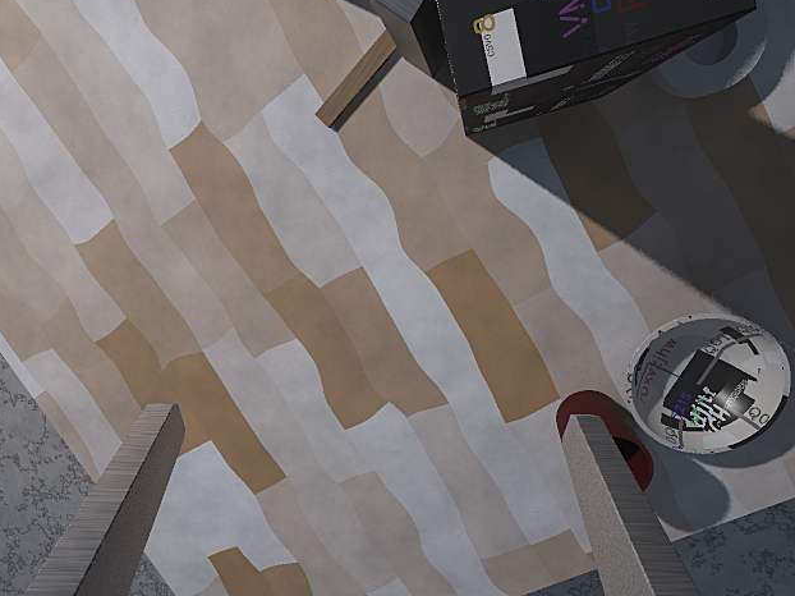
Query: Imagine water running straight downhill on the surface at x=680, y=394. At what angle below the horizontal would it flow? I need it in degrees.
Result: Approximately 0°.
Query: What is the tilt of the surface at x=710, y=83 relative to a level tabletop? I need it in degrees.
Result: Approximately 0°.
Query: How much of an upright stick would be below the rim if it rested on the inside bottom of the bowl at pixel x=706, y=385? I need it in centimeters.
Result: Approximately 3 centimetres.
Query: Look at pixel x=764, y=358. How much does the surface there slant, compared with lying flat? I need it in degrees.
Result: Approximately 57°.
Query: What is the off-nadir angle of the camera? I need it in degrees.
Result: Approximately 16°.
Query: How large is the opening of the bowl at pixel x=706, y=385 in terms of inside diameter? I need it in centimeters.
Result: Approximately 10 centimetres.
